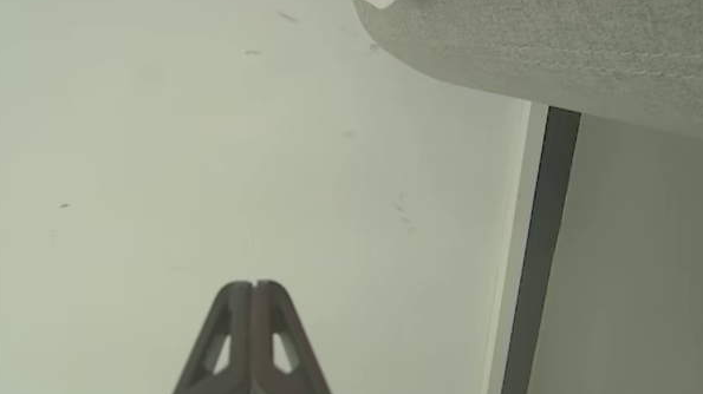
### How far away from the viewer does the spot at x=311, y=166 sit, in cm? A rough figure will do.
Approximately 65 centimeters.

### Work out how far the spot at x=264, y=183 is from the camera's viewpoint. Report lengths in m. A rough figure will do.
Approximately 0.64 meters.

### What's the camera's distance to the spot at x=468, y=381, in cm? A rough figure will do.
Approximately 80 centimeters.

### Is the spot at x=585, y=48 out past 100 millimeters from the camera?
Yes.

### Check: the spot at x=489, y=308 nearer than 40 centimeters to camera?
No.

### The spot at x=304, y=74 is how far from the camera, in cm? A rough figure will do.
Approximately 62 centimeters.

